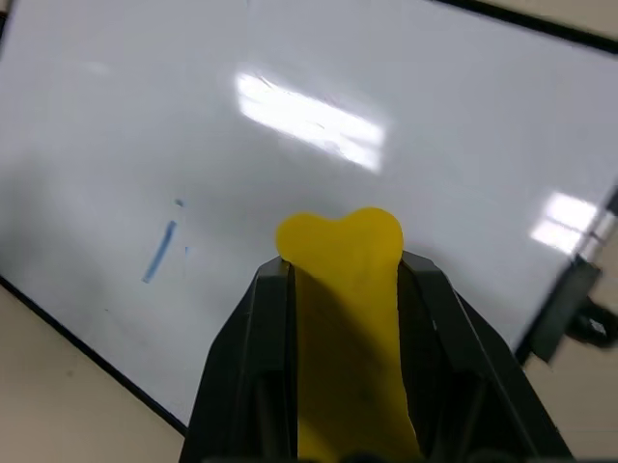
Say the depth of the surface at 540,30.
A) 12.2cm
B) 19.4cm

A)

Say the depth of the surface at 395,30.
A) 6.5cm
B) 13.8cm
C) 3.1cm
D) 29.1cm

B)

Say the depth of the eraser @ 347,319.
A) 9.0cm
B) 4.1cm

A)

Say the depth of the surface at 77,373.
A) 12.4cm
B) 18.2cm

B)

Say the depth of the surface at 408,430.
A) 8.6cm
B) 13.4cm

A)

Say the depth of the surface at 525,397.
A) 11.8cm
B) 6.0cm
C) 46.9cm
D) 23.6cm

B)

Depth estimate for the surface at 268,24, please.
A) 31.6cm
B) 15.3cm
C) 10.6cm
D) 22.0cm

B)

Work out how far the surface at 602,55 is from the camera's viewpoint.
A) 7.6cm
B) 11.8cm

B)

